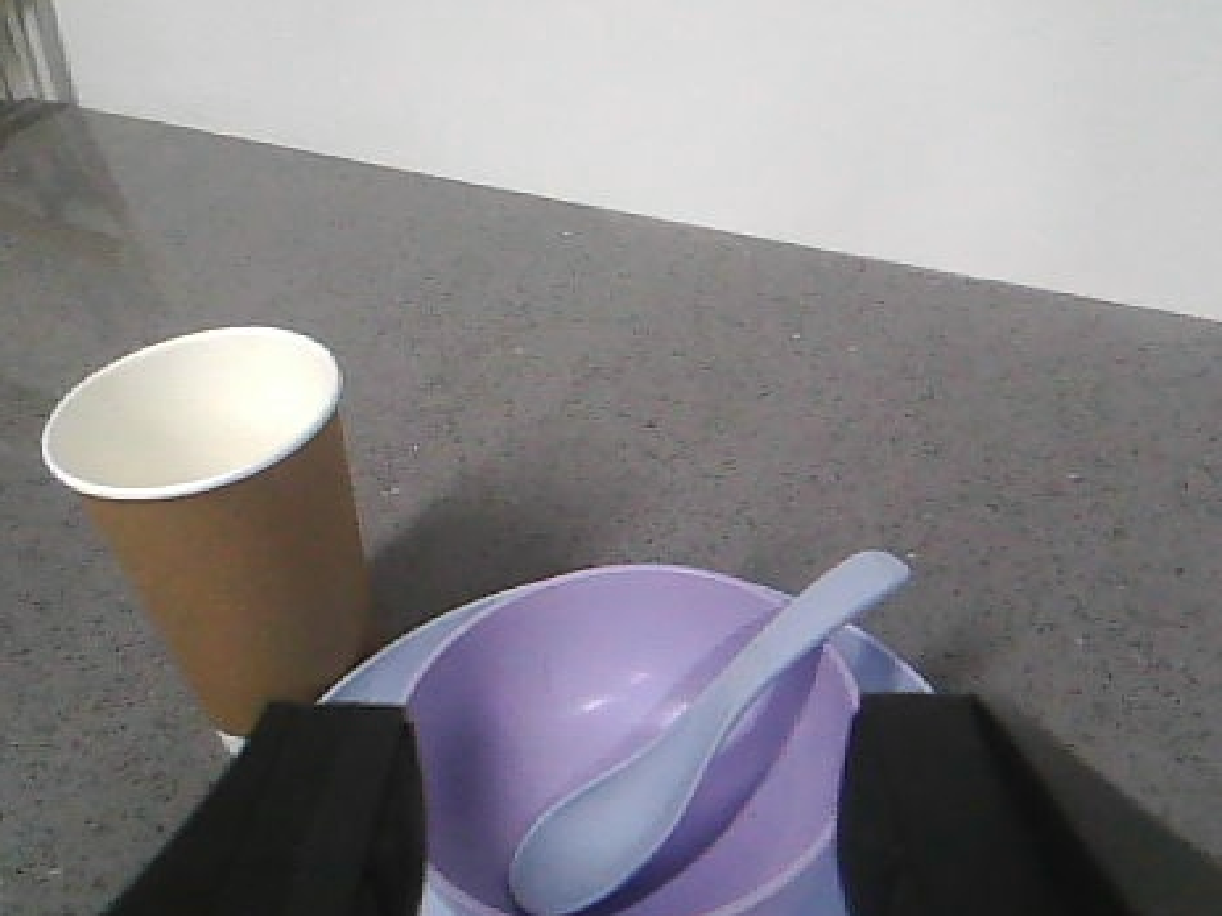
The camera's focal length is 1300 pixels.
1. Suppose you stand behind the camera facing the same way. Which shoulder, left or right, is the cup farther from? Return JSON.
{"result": "right"}
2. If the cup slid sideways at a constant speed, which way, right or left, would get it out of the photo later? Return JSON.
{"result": "right"}
